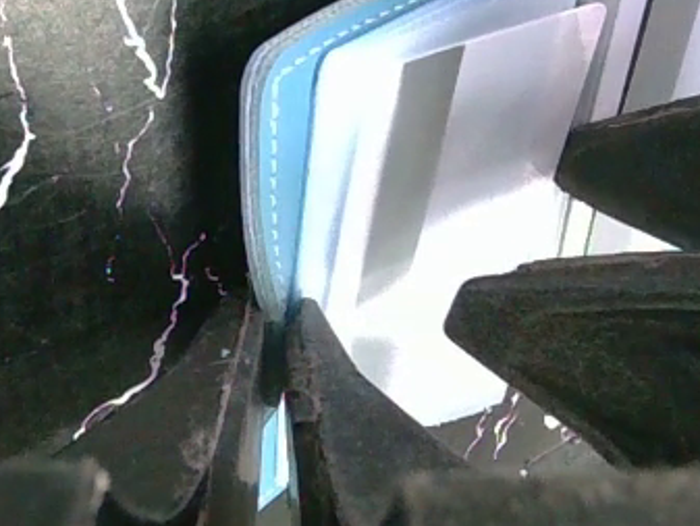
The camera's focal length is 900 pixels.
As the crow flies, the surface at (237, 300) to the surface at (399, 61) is 4.4 centimetres.
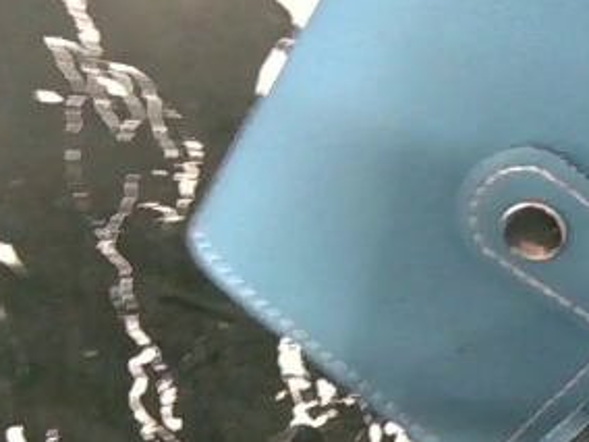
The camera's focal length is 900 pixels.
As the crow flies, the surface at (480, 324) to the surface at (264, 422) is 7.6 centimetres.
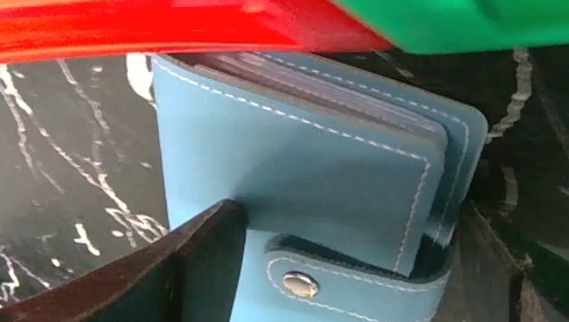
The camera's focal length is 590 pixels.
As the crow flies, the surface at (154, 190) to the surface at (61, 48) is 9.2 centimetres.
